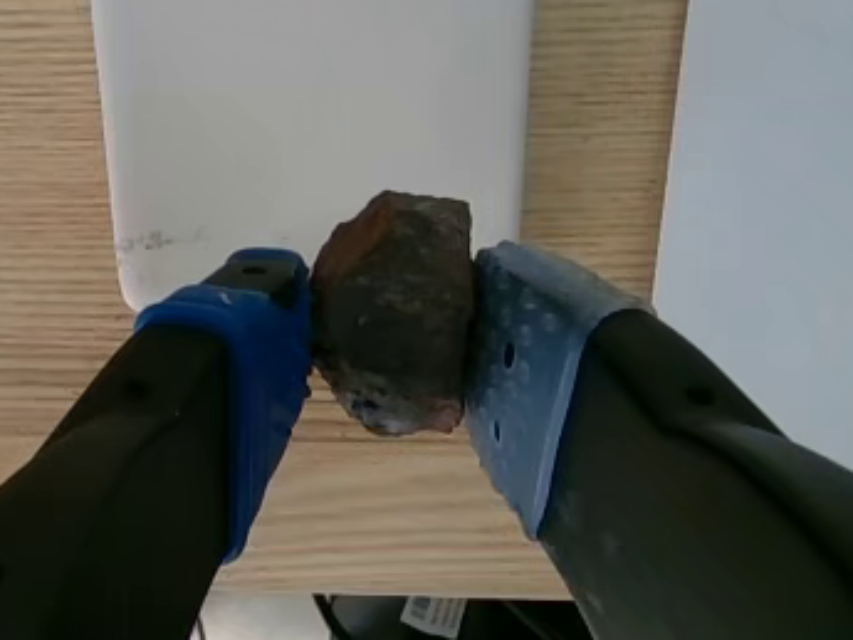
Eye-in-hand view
Not the length, the width: how wide is the mineral seen at <396, 307>? Tell me briefly.

About 2.1 cm.

Check the length of the mineral seen at <396, 307>. Tell me briefly.

around 3.3 cm

